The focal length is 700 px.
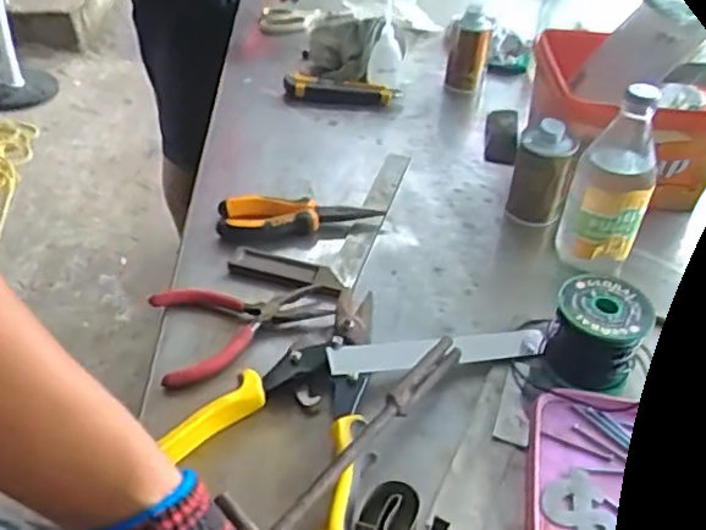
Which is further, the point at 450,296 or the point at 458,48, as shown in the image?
the point at 458,48

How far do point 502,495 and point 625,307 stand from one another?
0.172m

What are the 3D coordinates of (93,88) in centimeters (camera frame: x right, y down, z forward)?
(-88.0, -59.8, 237.1)

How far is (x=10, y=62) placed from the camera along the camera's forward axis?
236.0 cm

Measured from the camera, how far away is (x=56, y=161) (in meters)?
2.155

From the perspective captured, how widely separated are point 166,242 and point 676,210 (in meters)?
1.320

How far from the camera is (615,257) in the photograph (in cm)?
64.1

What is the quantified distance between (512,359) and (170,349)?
272 mm

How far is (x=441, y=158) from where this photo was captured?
81.2 cm

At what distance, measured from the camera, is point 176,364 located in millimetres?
533

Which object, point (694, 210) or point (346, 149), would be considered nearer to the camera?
point (694, 210)

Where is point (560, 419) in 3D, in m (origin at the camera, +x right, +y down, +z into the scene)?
(0.152, 0.114, 0.515)

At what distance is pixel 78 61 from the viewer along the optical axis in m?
2.525

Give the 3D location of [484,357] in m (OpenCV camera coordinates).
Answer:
(0.105, 0.074, 0.560)

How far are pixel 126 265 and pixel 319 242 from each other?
48.07 inches

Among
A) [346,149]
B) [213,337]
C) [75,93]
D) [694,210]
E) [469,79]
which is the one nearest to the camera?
[213,337]

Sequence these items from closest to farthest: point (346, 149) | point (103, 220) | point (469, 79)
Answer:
point (346, 149) < point (469, 79) < point (103, 220)

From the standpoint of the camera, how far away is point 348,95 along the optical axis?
885 millimetres

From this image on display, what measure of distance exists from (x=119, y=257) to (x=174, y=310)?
4.246ft

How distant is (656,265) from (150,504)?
1.787 feet

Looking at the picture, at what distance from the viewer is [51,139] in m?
2.239

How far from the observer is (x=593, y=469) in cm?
48.6

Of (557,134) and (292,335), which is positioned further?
(557,134)
